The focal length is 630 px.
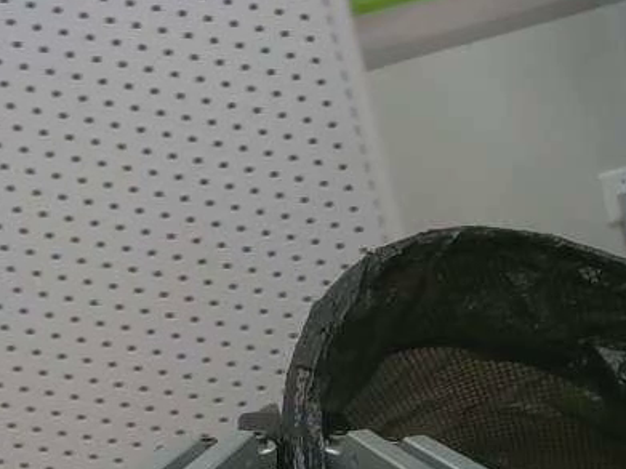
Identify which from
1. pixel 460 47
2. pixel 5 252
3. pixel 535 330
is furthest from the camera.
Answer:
pixel 460 47

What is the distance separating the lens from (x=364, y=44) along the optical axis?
1004 mm

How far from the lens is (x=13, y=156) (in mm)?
438

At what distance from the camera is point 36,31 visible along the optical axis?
440mm

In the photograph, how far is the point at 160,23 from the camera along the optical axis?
453mm

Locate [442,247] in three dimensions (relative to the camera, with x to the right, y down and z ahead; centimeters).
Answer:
(5.3, 0.6, 26.4)

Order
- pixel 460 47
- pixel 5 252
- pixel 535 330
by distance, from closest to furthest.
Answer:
pixel 535 330 < pixel 5 252 < pixel 460 47

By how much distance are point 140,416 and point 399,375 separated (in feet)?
0.824

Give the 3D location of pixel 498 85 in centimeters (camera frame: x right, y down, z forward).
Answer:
(28.9, -23.2, 103.8)

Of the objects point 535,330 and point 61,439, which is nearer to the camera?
point 535,330

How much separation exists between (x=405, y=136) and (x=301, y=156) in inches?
22.80

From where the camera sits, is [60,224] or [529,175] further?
[529,175]

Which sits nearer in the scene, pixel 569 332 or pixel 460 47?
pixel 569 332

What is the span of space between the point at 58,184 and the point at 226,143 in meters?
0.125

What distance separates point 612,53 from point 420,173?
0.360 m

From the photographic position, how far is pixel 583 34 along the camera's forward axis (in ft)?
3.455

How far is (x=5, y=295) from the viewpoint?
43.8 cm

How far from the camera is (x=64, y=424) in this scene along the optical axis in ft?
1.461

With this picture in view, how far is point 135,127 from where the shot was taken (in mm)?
451

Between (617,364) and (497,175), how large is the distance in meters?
0.787

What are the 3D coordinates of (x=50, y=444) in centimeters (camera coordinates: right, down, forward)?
(-19.5, 15.6, 44.4)

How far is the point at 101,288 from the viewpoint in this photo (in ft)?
1.472

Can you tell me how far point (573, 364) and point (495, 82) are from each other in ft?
2.678
